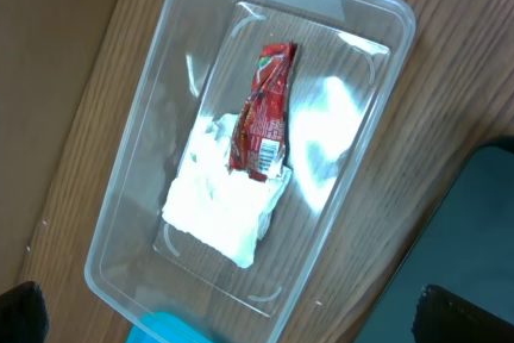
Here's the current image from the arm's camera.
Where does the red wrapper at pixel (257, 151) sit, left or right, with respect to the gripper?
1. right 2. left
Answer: 1
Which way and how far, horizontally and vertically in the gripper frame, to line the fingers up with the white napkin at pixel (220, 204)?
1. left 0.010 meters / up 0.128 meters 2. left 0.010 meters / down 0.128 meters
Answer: 2
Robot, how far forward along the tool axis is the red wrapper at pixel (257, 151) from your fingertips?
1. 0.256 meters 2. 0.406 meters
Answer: 1
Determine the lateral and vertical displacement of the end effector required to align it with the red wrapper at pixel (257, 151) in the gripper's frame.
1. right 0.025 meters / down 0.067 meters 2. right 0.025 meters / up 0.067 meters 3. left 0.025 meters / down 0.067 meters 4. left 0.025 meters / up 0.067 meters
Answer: 1
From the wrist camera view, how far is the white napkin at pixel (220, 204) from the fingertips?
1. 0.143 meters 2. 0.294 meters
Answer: 2
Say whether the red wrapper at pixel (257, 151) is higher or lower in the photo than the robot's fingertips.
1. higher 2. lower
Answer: 1
